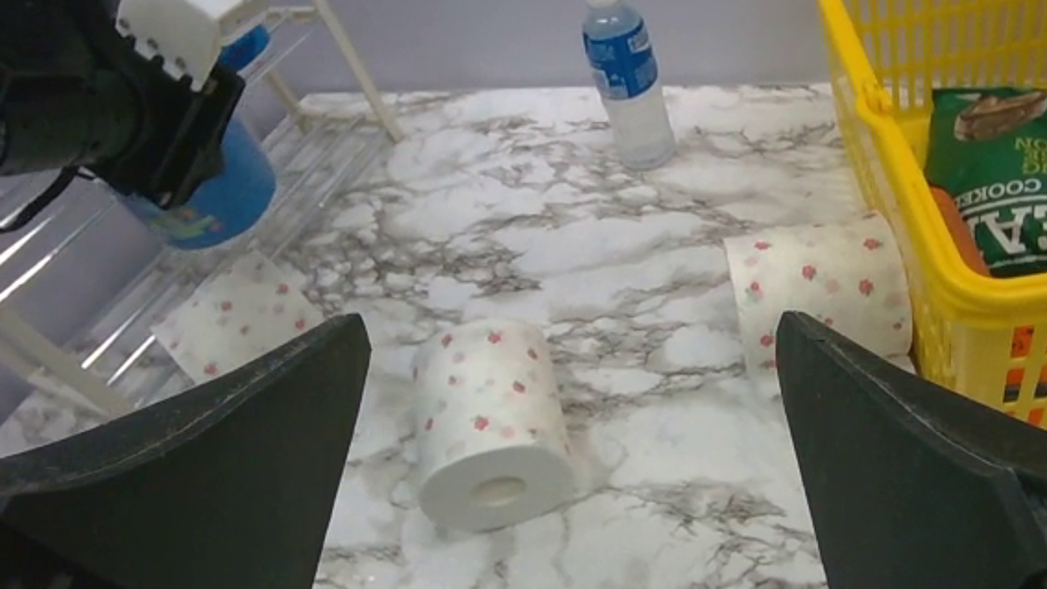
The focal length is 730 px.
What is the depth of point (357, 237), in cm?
83.2
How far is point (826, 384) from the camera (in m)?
0.116
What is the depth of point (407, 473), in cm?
59.3
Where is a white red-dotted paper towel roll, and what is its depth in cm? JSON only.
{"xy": [490, 427], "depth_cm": 48.1}
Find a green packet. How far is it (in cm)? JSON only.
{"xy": [1003, 154], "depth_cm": 56.3}
